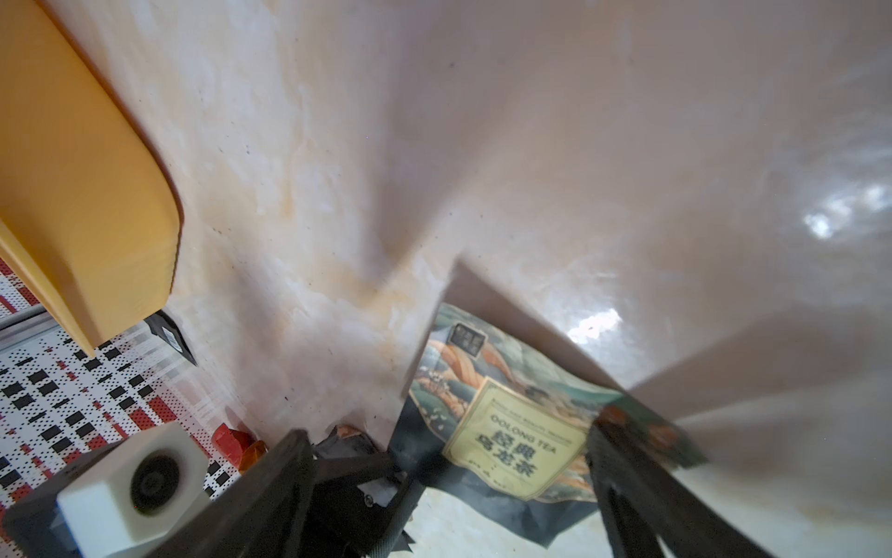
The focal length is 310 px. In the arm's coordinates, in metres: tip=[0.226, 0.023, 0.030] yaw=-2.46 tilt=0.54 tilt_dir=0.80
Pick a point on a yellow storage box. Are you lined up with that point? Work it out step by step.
Yellow storage box: at (88, 206)
Going straight down, the gripper lands at: (479, 403)
Error right in the picture ≈ -0.182 m
Error up in the picture ≈ 0.045 m
Picture right, in the arm's axes = (cos(yaw), sin(yaw)) = (cos(-2.46), sin(-2.46)) = (-0.777, -0.630)
Picture up, in the arm's axes = (-sin(yaw), cos(yaw)) = (0.630, -0.777)
Move = error right * picture right + error up * picture up = -0.182 * (-0.777, -0.630) + 0.045 * (0.630, -0.777) = (0.170, 0.080) m
Target = tip + move = (0.226, 0.023) + (0.170, 0.080) = (0.396, 0.103) m
Distance to move = sqrt(0.170^2 + 0.080^2) = 0.188 m
Lined up (within 0.02 m)? 0.188 >= 0.02, so no
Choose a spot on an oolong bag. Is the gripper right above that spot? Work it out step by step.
Oolong bag: at (497, 415)
Going straight down, the gripper lands at: (479, 403)
Error right in the picture ≈ 0.007 m
Error up in the picture ≈ -0.002 m
Picture right, in the arm's axes = (cos(yaw), sin(yaw)) = (cos(-2.46), sin(-2.46)) = (-0.777, -0.630)
Picture up, in the arm's axes = (-sin(yaw), cos(yaw)) = (0.630, -0.777)
Move = error right * picture right + error up * picture up = 0.007 * (-0.777, -0.630) + (-0.002) * (0.630, -0.777) = (-0.007, -0.003) m
Target = tip + move = (0.226, 0.023) + (-0.007, -0.003) = (0.219, 0.020) m
Distance to move = sqrt((-0.007)^2 + (-0.003)^2) = 0.008 m
Lined up (within 0.02 m)? 0.008 < 0.02, so yes
